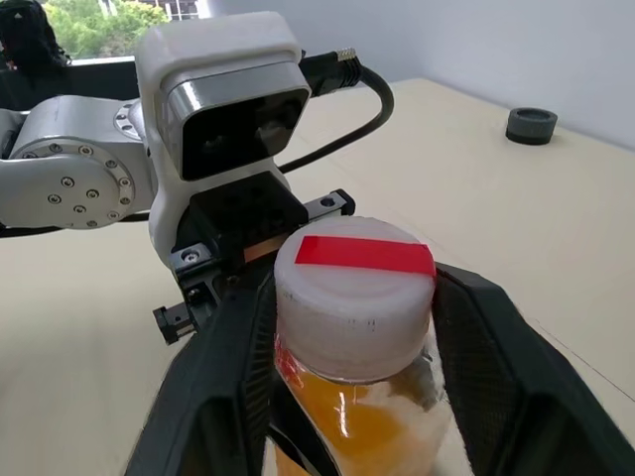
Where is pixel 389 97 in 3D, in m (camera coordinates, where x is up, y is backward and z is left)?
(0.054, -0.150, -0.030)

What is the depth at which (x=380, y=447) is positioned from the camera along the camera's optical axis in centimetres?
10.9

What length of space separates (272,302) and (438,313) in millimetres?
39

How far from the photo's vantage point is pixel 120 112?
197 mm

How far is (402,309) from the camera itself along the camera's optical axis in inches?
3.30

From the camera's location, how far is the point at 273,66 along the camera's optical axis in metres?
0.110

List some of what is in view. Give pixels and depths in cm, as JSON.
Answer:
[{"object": "white cap", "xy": [354, 292], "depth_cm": 8.6}]

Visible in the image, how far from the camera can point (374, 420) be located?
105 millimetres

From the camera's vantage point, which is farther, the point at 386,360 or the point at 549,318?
the point at 549,318

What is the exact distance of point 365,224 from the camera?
10.9cm

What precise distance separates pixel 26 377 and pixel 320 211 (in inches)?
9.15

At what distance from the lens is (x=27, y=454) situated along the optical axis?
0.211m

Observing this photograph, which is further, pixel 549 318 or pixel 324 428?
pixel 549 318

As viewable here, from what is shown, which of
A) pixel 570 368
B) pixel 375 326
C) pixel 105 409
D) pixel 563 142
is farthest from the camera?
pixel 563 142

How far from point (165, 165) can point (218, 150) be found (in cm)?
2.7

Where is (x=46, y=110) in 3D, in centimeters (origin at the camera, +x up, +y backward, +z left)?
(6.2, -18.9, 12.9)

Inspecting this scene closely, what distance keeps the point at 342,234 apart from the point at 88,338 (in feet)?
0.816

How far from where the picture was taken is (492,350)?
0.212 feet
